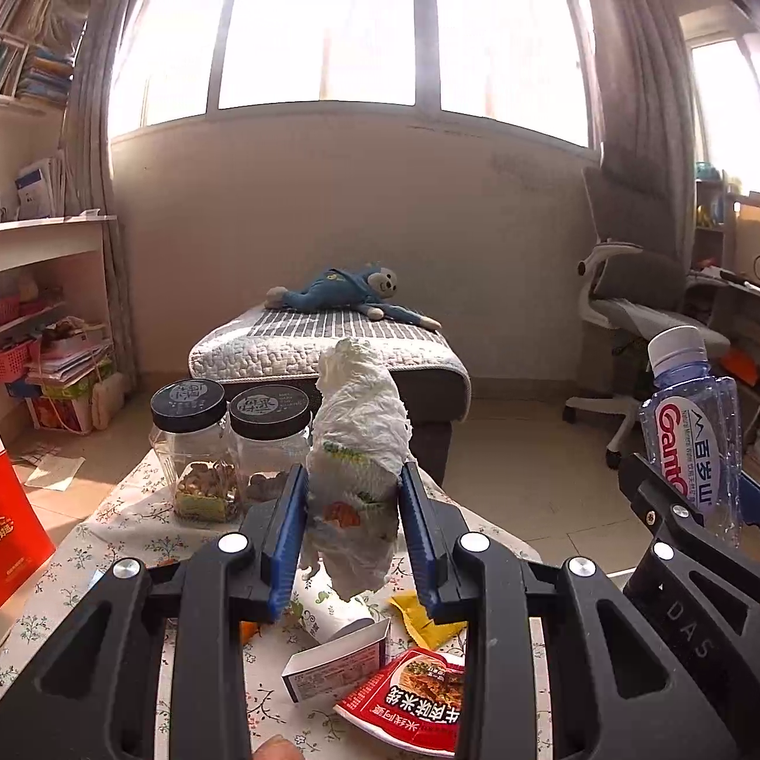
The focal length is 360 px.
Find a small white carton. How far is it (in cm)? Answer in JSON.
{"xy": [337, 661], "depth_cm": 21.9}
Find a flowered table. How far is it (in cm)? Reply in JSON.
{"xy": [127, 527], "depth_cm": 37.2}
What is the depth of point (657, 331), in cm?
71.9
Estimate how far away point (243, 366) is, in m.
0.669
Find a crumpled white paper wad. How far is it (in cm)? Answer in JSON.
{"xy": [361, 445], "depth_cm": 10.4}
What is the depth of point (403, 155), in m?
1.030
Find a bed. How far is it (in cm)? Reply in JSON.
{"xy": [282, 356], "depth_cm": 67.2}
